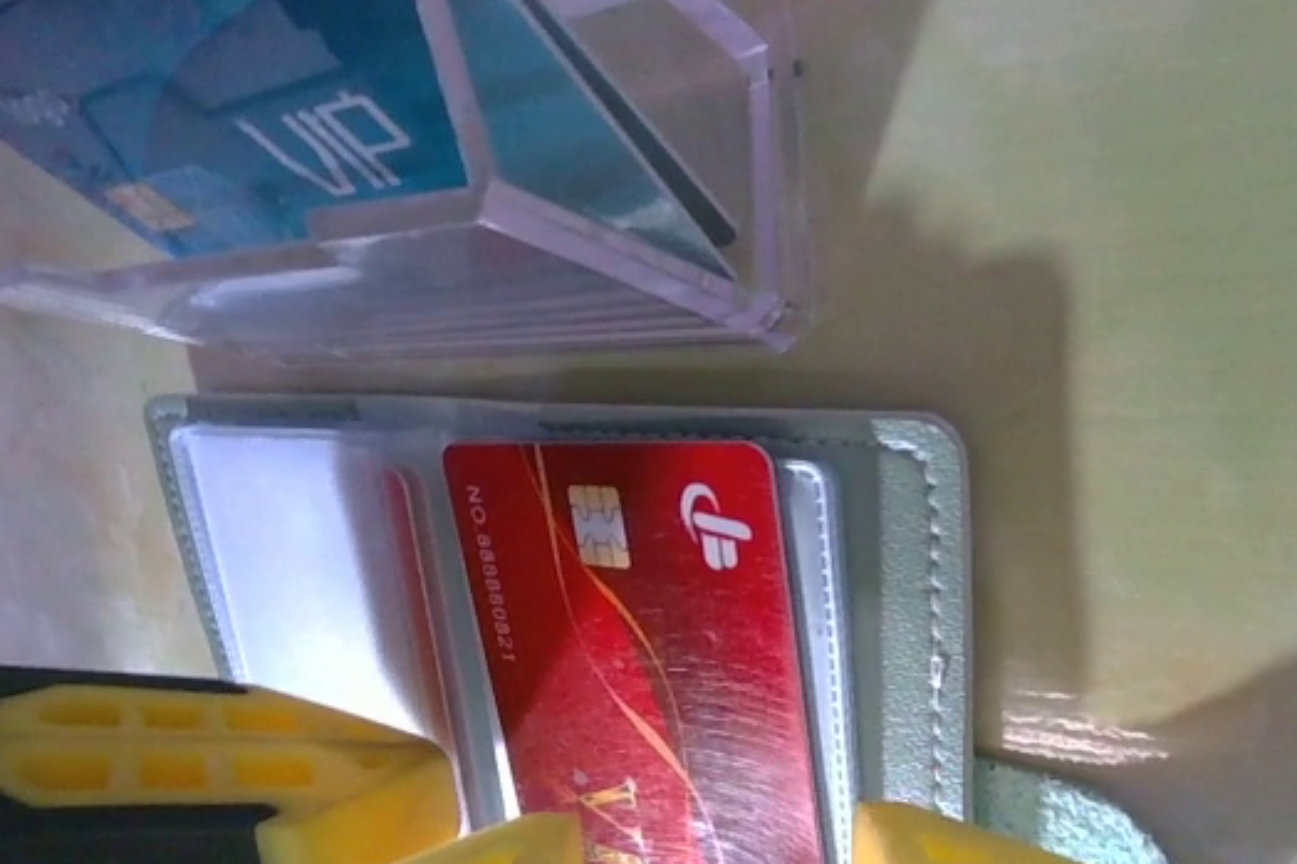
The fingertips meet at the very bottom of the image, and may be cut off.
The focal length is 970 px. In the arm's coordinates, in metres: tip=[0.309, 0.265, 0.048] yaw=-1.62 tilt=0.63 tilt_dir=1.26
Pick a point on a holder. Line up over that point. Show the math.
Holder: at (917, 600)
Where the gripper would land: (837, 740)
Error right in the image ≈ 0.008 m
Error up in the image ≈ 0.018 m
Image right, in the arm's axes = (cos(yaw), sin(yaw)) = (cos(-1.62), sin(-1.62)) = (-0.049, -0.999)
Image up, in the arm's axes = (-sin(yaw), cos(yaw)) = (0.999, -0.049)
Move = error right × image right + error up × image up = 0.008 × (-0.049, -0.999) + 0.018 × (0.999, -0.049) = (0.018, -0.009) m
Goal = tip + move = (0.309, 0.265) + (0.018, -0.009) = (0.327, 0.256) m
Length of the move = √(0.018² + (-0.009)²) = 0.02012 m
Lined up to begin with (within 0.02 m)? 0.02012 ≥ 0.02, so no
